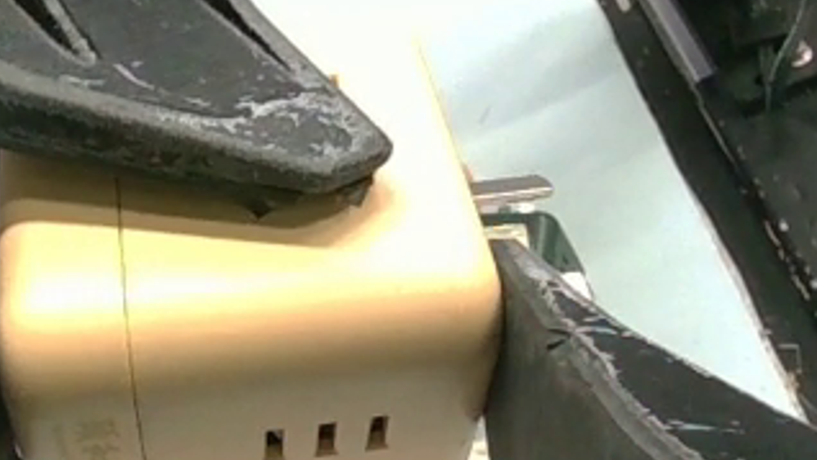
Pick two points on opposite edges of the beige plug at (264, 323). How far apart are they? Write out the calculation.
True size ≈ 5.5 cm
Edge pixels: (5, 401), (488, 256)
Size in the image = √((488 - 5)² + (401 - 256)²) = 504 px
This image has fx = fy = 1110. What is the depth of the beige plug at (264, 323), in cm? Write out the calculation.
Depth = focal length · true size / size in the image = 1110 · 5.5 / 504 = 12.1 cm
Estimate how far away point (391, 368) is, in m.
0.123
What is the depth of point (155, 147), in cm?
12.4
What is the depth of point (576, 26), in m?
0.630
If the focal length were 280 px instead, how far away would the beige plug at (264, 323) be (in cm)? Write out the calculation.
Depth = focal length · true size / size in the image = 280 · 5.5 / 504 = 3.1 cm
